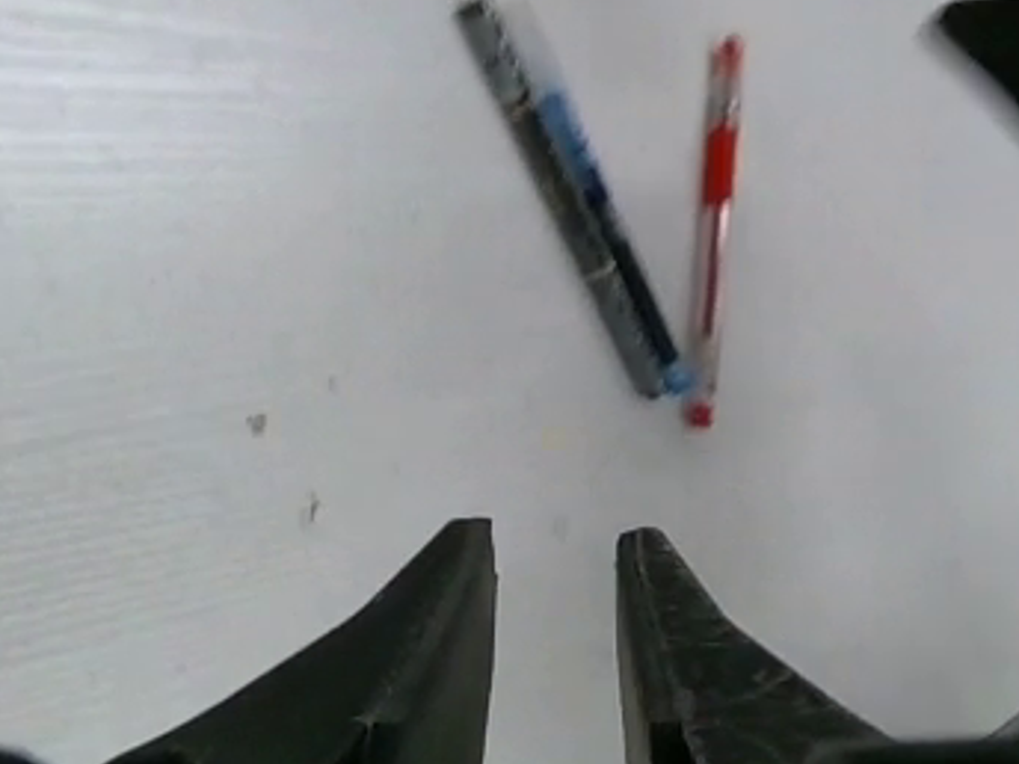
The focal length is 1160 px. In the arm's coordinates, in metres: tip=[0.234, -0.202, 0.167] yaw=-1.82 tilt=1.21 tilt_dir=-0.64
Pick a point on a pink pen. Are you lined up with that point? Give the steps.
Pink pen: at (724, 69)
Going straight down, the gripper lands at: (74, 574)
Error right in the image: about 0.226 m
Error up in the image: about 0.193 m
Image right, in the arm's axes = (cos(yaw), sin(yaw)) = (cos(-1.82), sin(-1.82)) = (-0.247, -0.969)
Image up, in the arm's axes = (-sin(yaw), cos(yaw)) = (0.969, -0.247)
Move = error right * image right + error up * image up = 0.226 * (-0.247, -0.969) + 0.193 * (0.969, -0.247) = (0.131, -0.267) m
Target = tip + move = (0.234, -0.202) + (0.131, -0.267) = (0.365, -0.469) m
Distance to move = sqrt(0.131^2 + (-0.267)^2) = 0.297 m
Lined up (within 0.02 m)? 0.297 >= 0.02, so no
